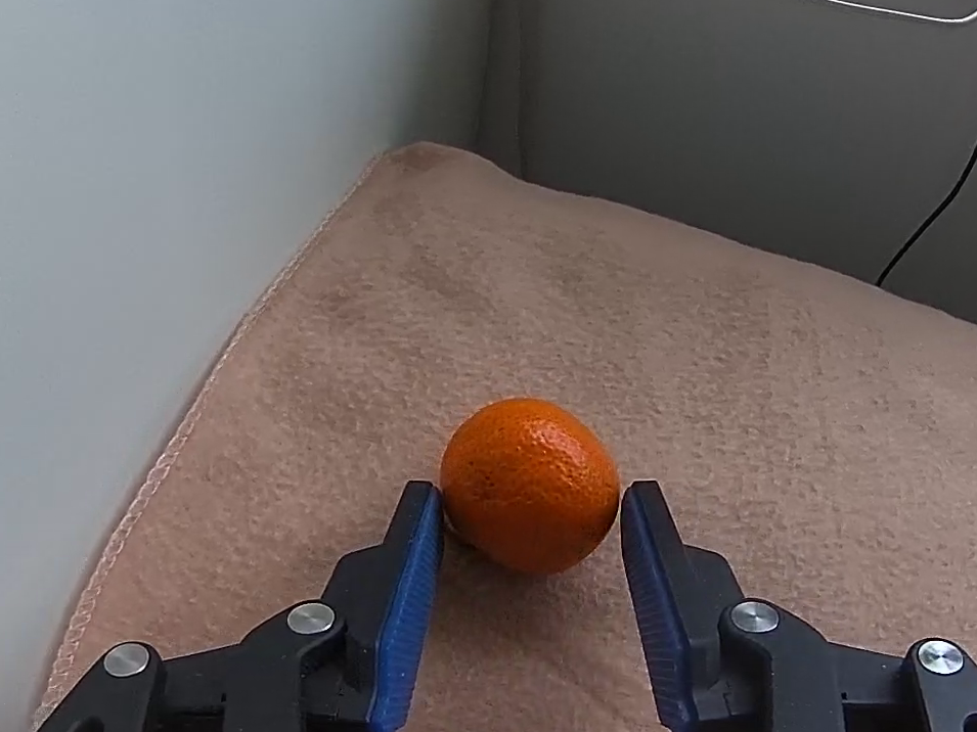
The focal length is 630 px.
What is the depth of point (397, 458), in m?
0.139
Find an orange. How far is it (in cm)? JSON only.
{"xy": [530, 487], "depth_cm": 11.1}
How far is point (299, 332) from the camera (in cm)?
15.5
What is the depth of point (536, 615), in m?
0.121
